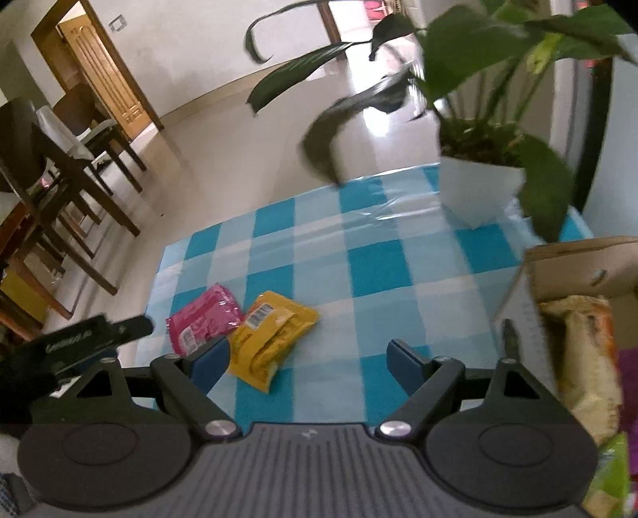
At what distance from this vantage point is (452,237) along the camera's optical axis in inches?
10.42

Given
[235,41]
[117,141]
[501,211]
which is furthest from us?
[235,41]

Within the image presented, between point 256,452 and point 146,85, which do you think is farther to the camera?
point 146,85

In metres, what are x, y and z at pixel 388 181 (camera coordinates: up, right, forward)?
(0.111, 0.096, 0.339)

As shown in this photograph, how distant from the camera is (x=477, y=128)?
0.20m

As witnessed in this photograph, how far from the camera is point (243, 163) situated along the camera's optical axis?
46.12 inches

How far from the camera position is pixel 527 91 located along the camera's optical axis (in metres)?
0.14

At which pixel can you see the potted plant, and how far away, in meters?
[479, 187], 0.220 meters

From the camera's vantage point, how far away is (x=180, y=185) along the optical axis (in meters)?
1.27

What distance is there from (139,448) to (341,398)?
0.19 metres

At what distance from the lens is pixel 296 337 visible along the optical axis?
0.24 meters

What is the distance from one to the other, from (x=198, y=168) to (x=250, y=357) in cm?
133.2

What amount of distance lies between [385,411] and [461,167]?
201 mm

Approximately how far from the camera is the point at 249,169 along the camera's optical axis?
3.692ft

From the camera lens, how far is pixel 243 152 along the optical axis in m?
1.25

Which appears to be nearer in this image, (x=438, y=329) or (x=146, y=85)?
(x=438, y=329)

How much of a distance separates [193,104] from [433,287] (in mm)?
2697

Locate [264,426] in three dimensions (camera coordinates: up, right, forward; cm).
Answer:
(-3.3, -1.0, 5.7)
